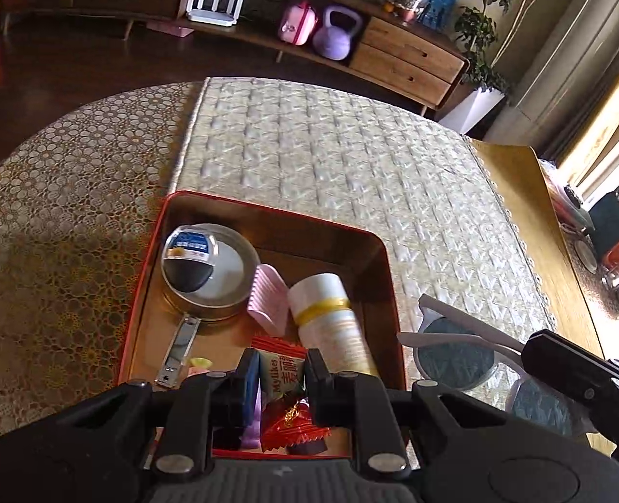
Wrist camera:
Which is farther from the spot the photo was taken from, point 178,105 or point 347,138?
point 347,138

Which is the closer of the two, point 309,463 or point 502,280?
point 309,463

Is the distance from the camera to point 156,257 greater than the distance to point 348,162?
no

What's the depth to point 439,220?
about 18.5 inches

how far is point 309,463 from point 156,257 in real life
about 9.7 inches

